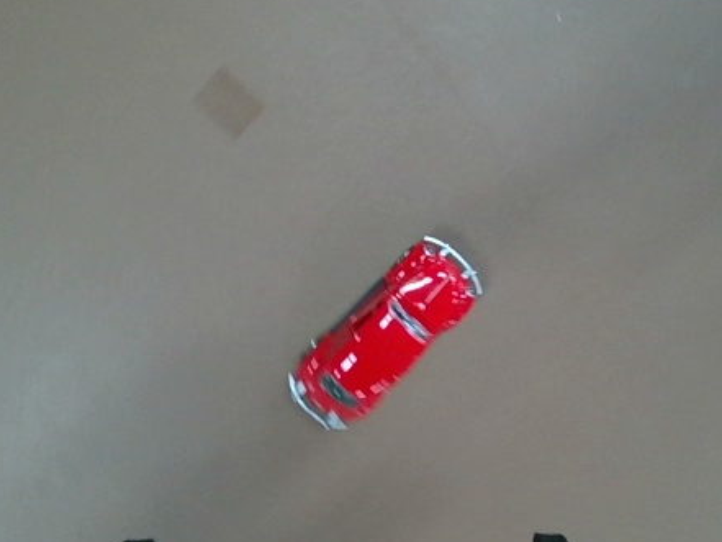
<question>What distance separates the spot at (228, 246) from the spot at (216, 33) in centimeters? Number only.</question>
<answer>10.7</answer>
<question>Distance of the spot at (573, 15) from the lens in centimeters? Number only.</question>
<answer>33.4</answer>
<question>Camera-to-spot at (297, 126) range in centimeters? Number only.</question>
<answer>33.5</answer>
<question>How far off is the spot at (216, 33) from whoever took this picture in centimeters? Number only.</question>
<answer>32.9</answer>
